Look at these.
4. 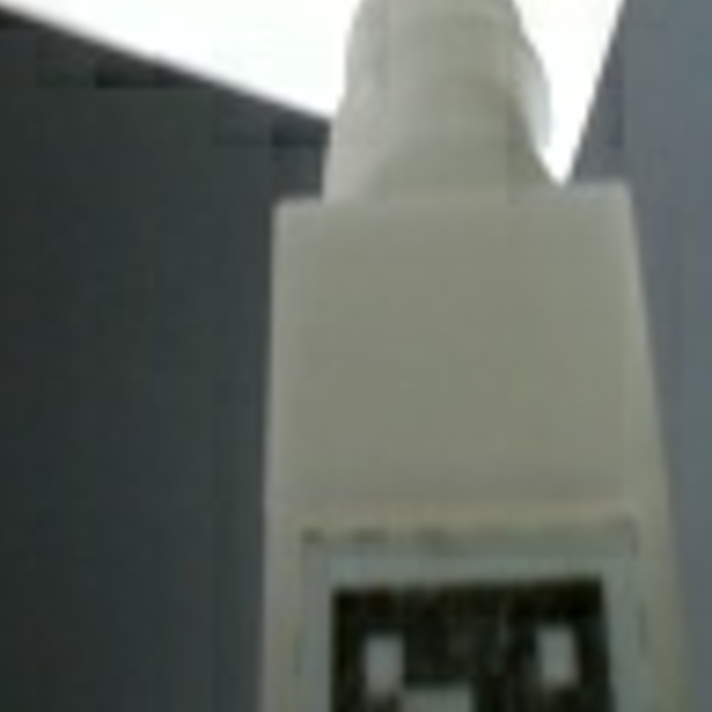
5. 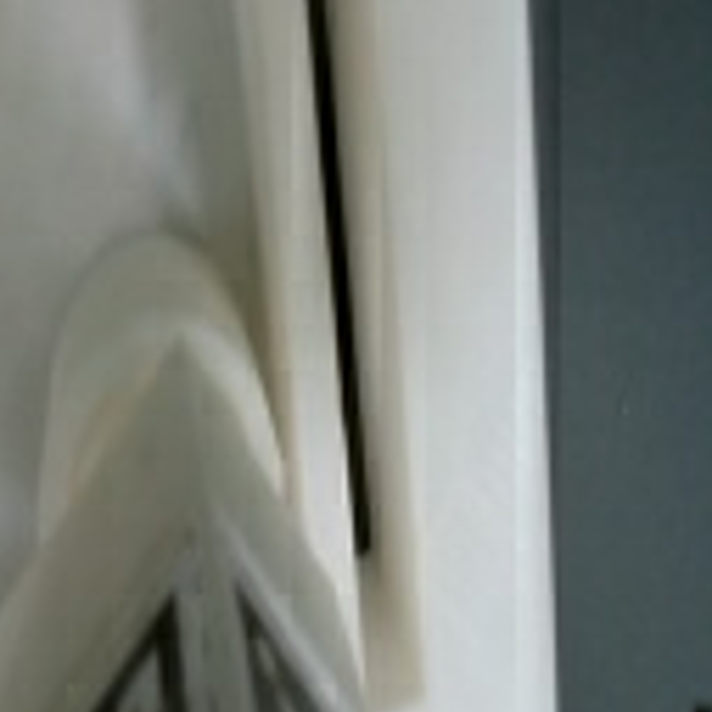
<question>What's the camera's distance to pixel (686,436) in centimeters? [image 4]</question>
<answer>25.0 centimeters.</answer>
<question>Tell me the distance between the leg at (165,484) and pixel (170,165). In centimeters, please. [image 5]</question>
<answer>5.6 centimeters.</answer>
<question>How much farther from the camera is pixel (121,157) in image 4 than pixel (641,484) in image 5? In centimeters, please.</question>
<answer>4.6 centimeters.</answer>
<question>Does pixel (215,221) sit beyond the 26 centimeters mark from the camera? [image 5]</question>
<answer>No.</answer>
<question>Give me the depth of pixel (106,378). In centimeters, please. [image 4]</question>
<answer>23.8 centimeters.</answer>
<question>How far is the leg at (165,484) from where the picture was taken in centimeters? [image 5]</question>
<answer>8.4 centimeters.</answer>
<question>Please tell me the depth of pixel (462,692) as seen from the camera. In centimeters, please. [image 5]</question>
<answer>13.4 centimeters.</answer>
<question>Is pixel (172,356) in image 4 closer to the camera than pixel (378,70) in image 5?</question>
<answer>No.</answer>
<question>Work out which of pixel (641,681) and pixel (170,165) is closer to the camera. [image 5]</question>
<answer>Pixel (170,165).</answer>
